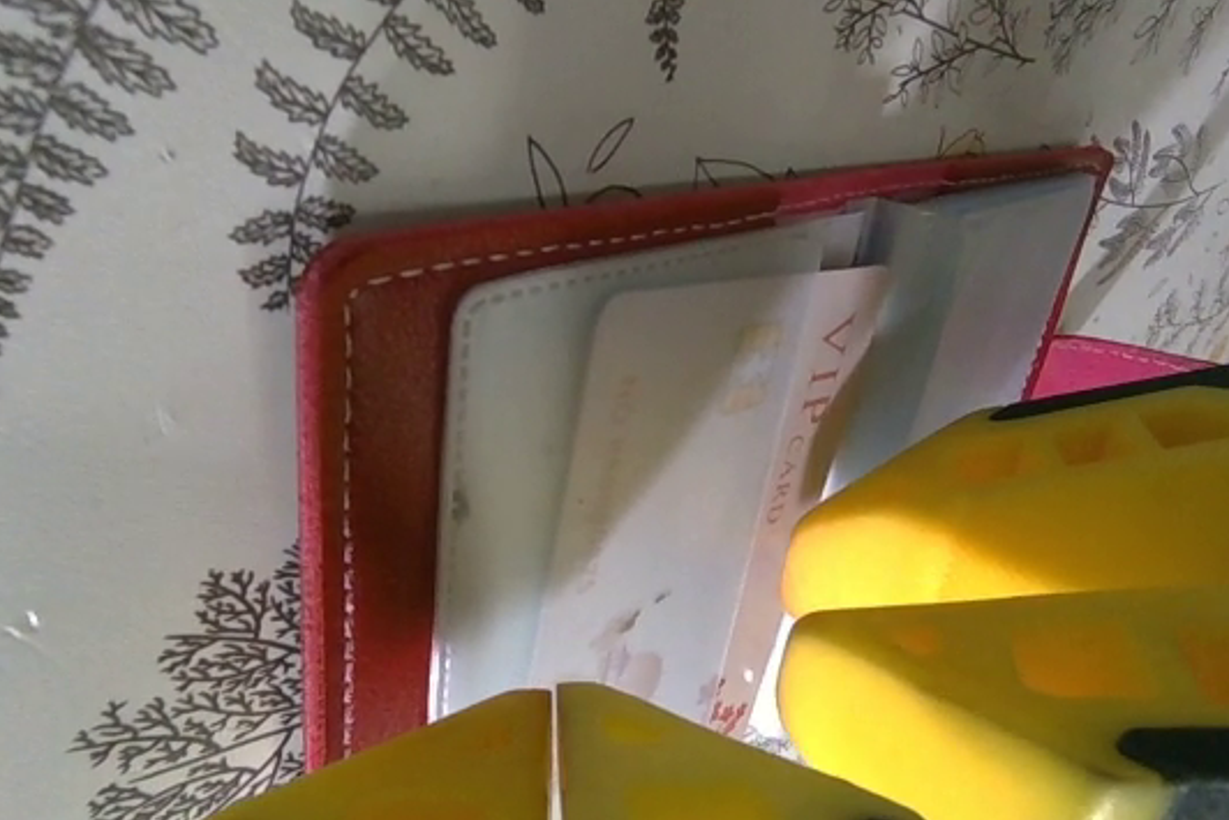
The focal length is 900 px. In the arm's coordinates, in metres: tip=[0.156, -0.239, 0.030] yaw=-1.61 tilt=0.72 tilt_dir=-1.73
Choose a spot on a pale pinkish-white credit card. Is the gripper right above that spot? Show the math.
Pale pinkish-white credit card: pixel (680, 470)
Spot straight below the gripper: (494, 674)
Error right in the image ≈ 0.027 m
Error up in the image ≈ 0.015 m
Image right, in the arm's axes = (cos(yaw), sin(yaw)) = (cos(-1.61), sin(-1.61)) = (-0.039, -0.999)
Image up, in the arm's axes = (-sin(yaw), cos(yaw)) = (0.999, -0.039)
Move = error right × image right + error up × image up = 0.027 × (-0.039, -0.999) + 0.015 × (0.999, -0.039) = (0.014, -0.028) m
New position = tip + move = (0.156, -0.239) + (0.014, -0.028) = (0.170, -0.267) m
Distance to move = √(0.014² + (-0.028)²) = 0.031 m
Lined up (within 0.02 m)? 0.031 ≥ 0.02, so no
